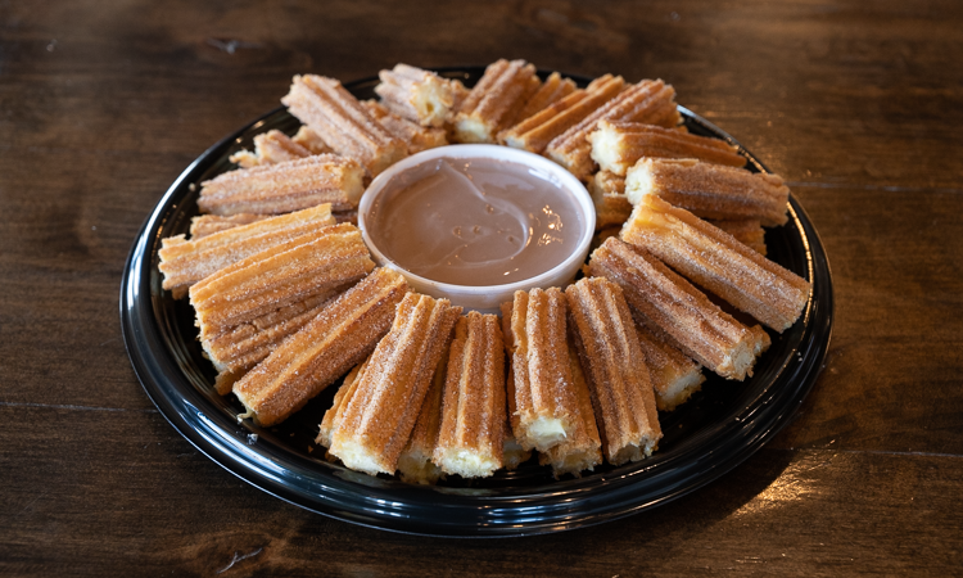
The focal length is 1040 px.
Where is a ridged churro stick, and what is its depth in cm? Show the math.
Position in the image: (718, 262)
Endpoints: (633, 212), (801, 311)
Size in the image = √((801 - 633)² + (311 - 212)²) = 195 px
Real size ≈ 9.7 cm
Depth = focal length × real size / size in the image = 1040 × 9.7 / 195 = 51.7 cm
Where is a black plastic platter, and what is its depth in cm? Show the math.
Position in the image: (460, 499)
Endpoints: (136, 370), (789, 416)
Size in the image = √((789 - 136)² + (416 - 370)²) = 655 px
Real size ≈ 29.9 cm
Depth = focal length × real size / size in the image = 1040 × 29.9 / 655 = 47.5 cm
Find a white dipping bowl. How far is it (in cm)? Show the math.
Position in the image: (487, 292)
Endpoints: (358, 220), (592, 233)
Size in the image = √((592 - 358)² + (233 - 220)²) = 234 px
Real size ≈ 12.0 cm
Depth = focal length × real size / size in the image = 1040 × 12.0 / 234 = 53.3 cm
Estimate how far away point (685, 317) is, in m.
0.501
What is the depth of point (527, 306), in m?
0.496
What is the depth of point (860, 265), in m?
0.606
